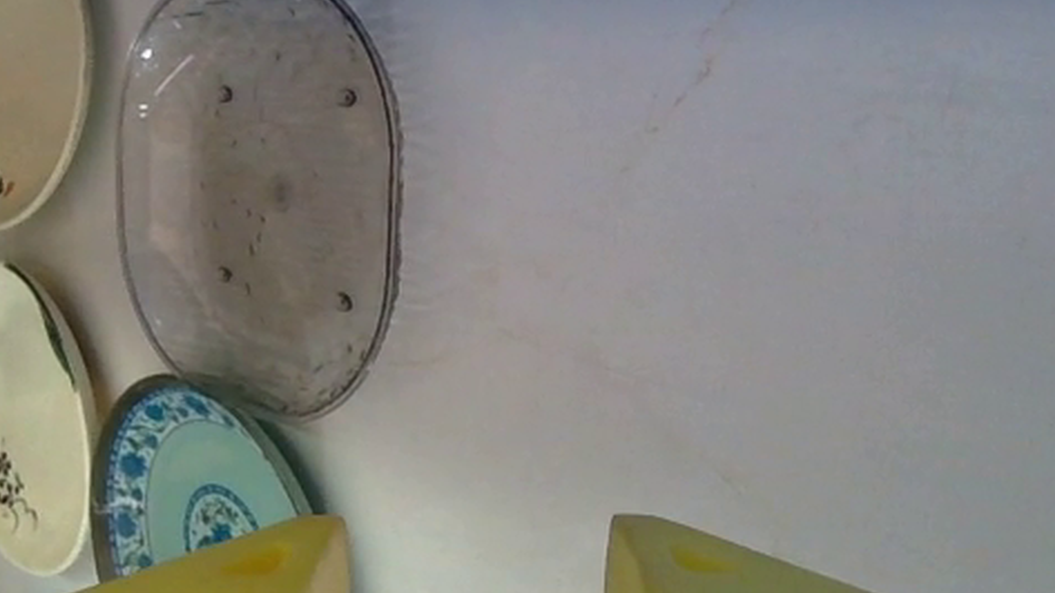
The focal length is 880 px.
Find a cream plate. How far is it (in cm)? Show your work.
Location: (16, 380)
Edge pixels: (4, 264), (38, 574)
Apparent size = √((38 − 4)² + (574 − 264)²) = 312 px
Physical size ≈ 15.0 cm
Distance = focal length × physical size / apparent size = 880 × 15.0 / 312 = 42.3 cm
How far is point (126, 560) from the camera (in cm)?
37.0
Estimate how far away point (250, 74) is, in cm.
30.5
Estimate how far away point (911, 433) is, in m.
0.18
